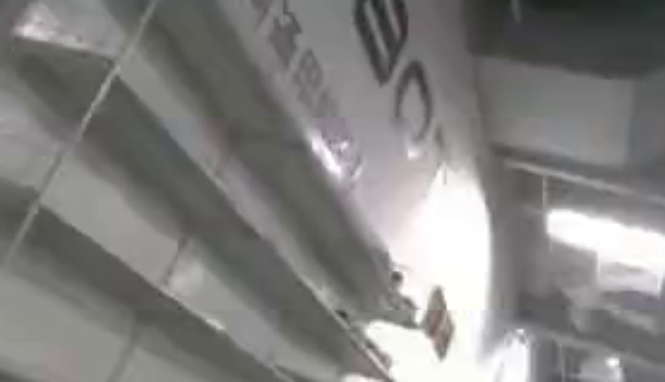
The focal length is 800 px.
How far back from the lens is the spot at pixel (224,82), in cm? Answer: 241.7 centimetres
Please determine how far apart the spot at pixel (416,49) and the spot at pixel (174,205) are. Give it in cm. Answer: 209.7 centimetres
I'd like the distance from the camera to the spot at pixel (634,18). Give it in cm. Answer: 460.4 centimetres
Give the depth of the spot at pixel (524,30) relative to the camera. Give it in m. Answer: 4.909 metres
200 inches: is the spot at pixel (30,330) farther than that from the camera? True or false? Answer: false
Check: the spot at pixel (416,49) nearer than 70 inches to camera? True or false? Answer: false
